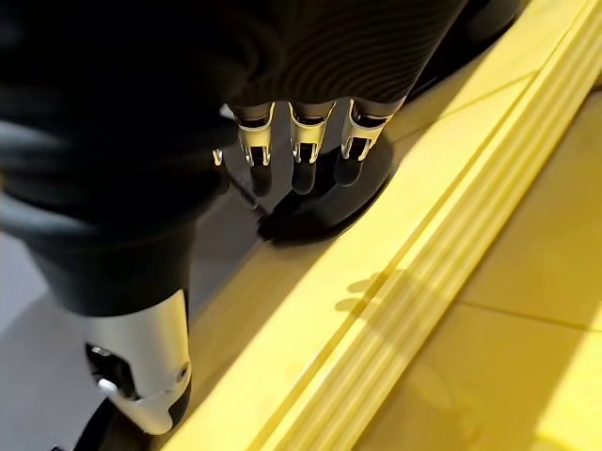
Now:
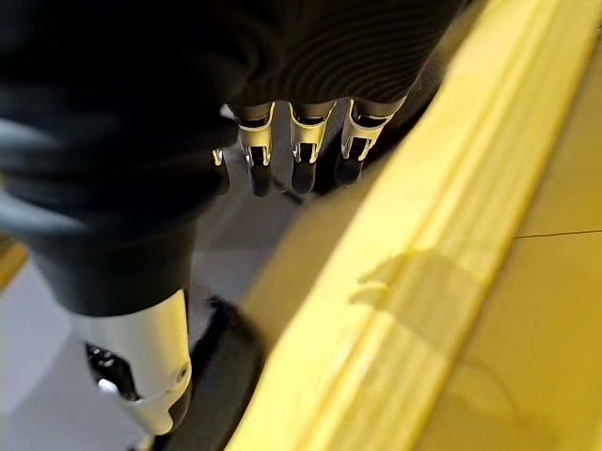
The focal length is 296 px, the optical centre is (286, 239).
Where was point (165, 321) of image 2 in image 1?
on the gripper
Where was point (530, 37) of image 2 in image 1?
[456, 176]
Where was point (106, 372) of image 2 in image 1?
on the gripper
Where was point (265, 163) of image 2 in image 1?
on the gripper
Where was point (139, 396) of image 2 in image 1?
on the gripper
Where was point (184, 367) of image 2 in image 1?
on the gripper
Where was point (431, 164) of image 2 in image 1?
[345, 289]
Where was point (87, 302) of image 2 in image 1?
on the gripper
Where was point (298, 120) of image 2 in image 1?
on the gripper
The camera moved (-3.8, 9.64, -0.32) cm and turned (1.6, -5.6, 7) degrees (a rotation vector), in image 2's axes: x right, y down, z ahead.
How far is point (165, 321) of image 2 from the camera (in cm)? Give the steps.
Match in image 1: it moves with the camera, so can't triangulate
Depth: about 7.0 cm
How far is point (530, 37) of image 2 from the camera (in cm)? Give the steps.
Match in image 1: (456, 176)
Lens distortion: small
Without the rotation = (456, 176) rotated by (-1.6, 5.6, -7) degrees = (486, 158)
Shift in y = 158 - 37 = 121 px
Pixels from centre = 158 - 239 = -81 px
Depth = (focal length * move down - pixels from centre * move ahead) / shift = (296 * 9.64 - (-81) * (-0.32)) / 121 = (2853.44 - 25.92) / 121 = 2827.52 / 121 = 23.4 cm
